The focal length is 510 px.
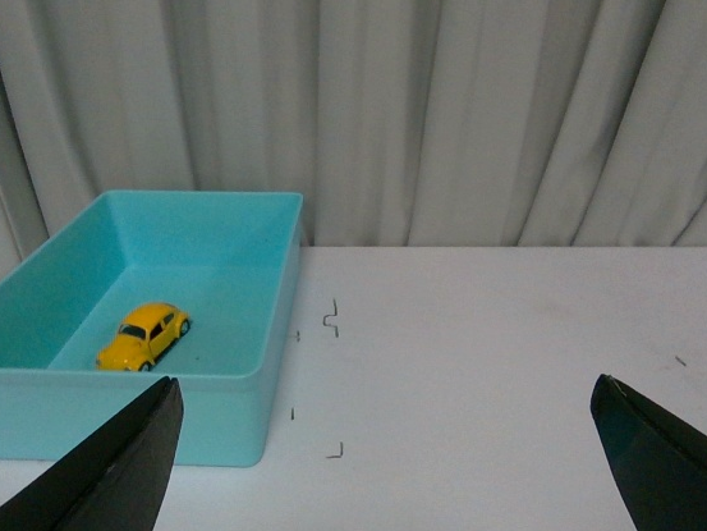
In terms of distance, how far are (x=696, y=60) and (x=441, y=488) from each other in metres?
0.507

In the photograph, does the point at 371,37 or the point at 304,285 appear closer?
the point at 371,37

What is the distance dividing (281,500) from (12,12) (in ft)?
1.688

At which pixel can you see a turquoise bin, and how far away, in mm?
(246, 401), 330 mm

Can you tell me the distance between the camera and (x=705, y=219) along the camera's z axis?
2.139 feet

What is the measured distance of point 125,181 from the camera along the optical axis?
23.34 inches

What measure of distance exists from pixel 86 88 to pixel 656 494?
2.016ft

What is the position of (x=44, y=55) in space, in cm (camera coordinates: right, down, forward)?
(-31.6, -21.4, 50.8)

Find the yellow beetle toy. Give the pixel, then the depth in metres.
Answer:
[143,335], 0.437 metres

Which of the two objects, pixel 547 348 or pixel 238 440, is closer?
pixel 238 440

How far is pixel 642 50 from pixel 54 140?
64.7 centimetres

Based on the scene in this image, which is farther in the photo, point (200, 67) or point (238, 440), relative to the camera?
point (200, 67)

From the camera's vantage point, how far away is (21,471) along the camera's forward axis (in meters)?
0.372

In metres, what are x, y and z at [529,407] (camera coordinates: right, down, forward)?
(0.153, 0.124, 0.447)

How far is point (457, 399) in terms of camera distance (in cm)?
45.2

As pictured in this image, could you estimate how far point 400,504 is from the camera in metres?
0.360

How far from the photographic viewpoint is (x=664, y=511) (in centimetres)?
8.4

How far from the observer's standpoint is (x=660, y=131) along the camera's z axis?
586 mm

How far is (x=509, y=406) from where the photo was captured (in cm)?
44.7
